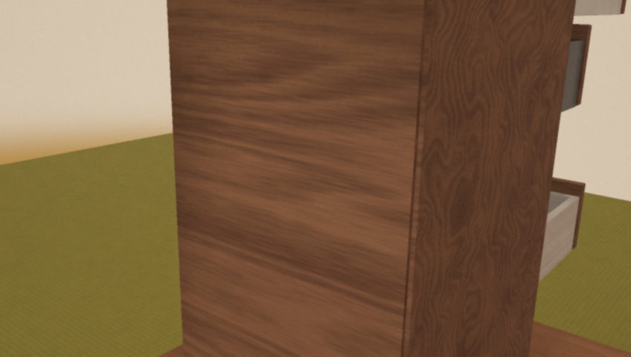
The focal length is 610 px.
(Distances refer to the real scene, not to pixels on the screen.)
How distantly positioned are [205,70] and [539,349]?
0.511m

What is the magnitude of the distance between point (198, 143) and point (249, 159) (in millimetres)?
57

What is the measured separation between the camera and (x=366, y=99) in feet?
1.235

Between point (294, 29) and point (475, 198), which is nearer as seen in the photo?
point (294, 29)

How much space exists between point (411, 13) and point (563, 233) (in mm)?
452

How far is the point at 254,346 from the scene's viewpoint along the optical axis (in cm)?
49.4

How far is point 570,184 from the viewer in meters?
0.730

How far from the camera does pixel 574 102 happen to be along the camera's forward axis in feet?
2.089

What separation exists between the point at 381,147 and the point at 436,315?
133mm

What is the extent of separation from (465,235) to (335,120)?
131 mm

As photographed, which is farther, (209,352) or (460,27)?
(209,352)

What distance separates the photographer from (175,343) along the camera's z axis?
2.384 meters

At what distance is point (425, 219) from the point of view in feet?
1.261

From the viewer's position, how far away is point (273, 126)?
16.93 inches

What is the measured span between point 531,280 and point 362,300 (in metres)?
0.255

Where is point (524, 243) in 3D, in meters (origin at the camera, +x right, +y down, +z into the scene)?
(0.190, 0.059, 0.555)

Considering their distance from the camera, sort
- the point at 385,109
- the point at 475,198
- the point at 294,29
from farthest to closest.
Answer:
the point at 475,198 > the point at 294,29 > the point at 385,109

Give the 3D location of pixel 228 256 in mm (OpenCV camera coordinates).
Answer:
(-70, 63, 490)

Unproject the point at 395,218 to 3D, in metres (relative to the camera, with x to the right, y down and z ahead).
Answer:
(0.050, 0.025, 0.381)

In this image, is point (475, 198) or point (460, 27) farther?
point (475, 198)

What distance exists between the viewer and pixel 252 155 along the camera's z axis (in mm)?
449

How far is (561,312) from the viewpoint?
8.788ft

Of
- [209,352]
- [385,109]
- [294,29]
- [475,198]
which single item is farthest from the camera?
[209,352]
